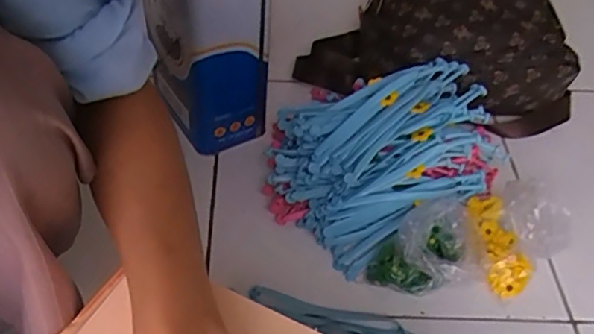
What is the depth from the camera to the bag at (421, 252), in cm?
61.1
